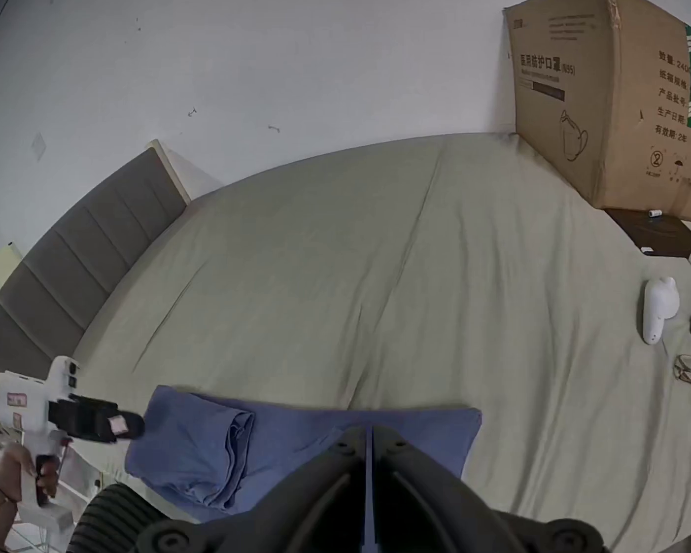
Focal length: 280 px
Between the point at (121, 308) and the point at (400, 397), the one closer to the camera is the point at (400, 397).
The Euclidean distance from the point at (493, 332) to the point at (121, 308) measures 93 centimetres.
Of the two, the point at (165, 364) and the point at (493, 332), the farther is the point at (165, 364).
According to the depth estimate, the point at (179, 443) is 28 centimetres from the camera.
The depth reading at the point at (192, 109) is 99 centimetres.
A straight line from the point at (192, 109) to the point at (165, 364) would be 111 centimetres long.
